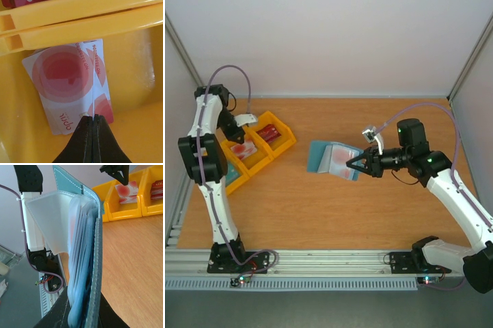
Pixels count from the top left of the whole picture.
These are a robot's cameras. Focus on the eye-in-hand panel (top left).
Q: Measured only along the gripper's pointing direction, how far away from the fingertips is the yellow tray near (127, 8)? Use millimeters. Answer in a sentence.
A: Depth-wise, along the approach, the yellow tray near (127, 8) lies in front of the fingers by 15 mm.
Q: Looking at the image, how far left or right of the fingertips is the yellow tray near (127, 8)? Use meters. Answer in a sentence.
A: Lining my fingers up with the yellow tray near (127, 8) takes a sideways move of 0.016 m right.
